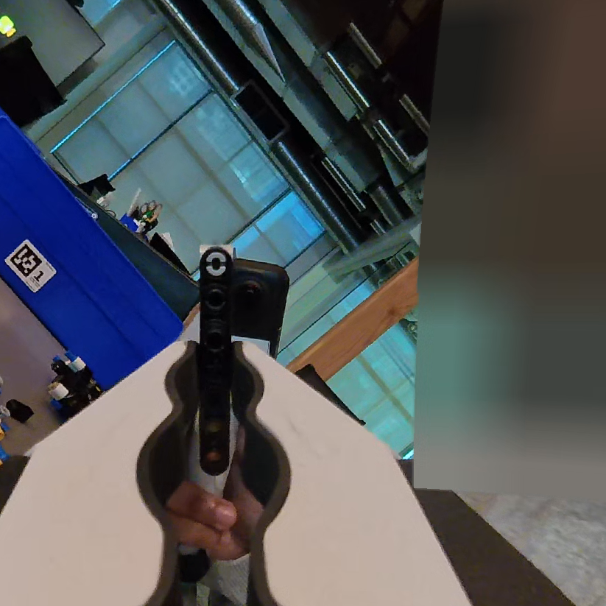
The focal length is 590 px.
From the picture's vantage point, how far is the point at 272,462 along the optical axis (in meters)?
0.098

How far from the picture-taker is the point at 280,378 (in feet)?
0.378

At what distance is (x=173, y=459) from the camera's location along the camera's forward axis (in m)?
0.099

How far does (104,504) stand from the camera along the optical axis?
0.257ft

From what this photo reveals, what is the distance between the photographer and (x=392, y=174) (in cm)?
519.8

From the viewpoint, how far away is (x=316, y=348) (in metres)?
3.105
